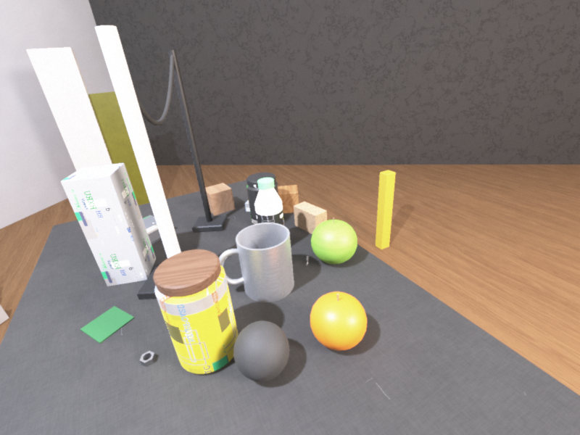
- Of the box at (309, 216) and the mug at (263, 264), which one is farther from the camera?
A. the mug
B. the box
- B. the box
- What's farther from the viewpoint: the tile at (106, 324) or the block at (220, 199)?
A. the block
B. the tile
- A. the block
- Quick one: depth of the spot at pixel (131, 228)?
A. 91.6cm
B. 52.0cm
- B. 52.0cm
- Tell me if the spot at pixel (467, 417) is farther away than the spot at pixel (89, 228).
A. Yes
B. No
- B. No
